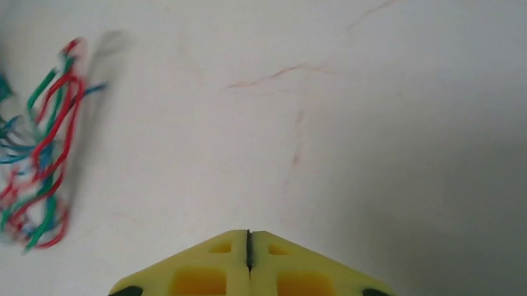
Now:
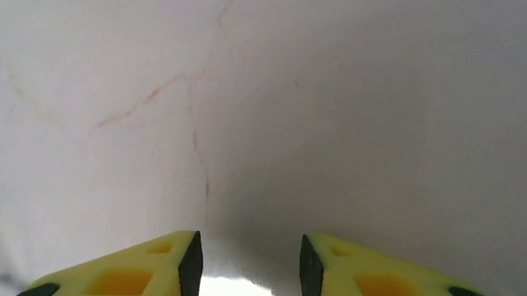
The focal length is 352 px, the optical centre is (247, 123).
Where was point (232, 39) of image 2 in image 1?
[355, 46]
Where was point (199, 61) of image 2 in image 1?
[323, 56]
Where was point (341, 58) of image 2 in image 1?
[446, 83]
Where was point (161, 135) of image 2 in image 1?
[274, 106]
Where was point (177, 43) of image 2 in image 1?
[310, 38]
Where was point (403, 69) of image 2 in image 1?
[502, 106]
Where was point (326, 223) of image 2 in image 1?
[387, 219]
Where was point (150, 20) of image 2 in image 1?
[295, 16]
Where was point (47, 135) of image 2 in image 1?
[189, 84]
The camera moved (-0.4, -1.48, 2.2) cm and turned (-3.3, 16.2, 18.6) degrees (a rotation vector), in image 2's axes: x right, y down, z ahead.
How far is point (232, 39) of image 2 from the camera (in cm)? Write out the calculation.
In image 1: (355, 46)
Lens distortion: small
Without the rotation = (355, 46) rotated by (3.3, -16.2, -18.6) degrees = (222, 14)
Shift in y = 14 - 39 = -25 px
Pixels from centre = 14 - 123 = -109 px
Depth = (focal length * move down - pixels from centre * move ahead) / shift = (352 * (-1.48) - (-109) * 2.2) / (-25) = (-520.96 - (-239.8)) / (-25) = -281.16 / (-25) = 11.2 cm
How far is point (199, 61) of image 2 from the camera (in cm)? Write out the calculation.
In image 1: (323, 56)
Lens distortion: small
Without the rotation = (323, 56) rotated by (3.3, -16.2, -18.6) degrees = (196, 31)
Shift in y = 31 - 61 = -30 px
Pixels from centre = 31 - 123 = -92 px
Depth = (focal length * move down - pixels from centre * move ahead) / shift = (352 * (-1.48) - (-92) * 2.2) / (-30) = (-520.96 - (-202.4)) / (-30) = -318.56 / (-30) = 10.6 cm
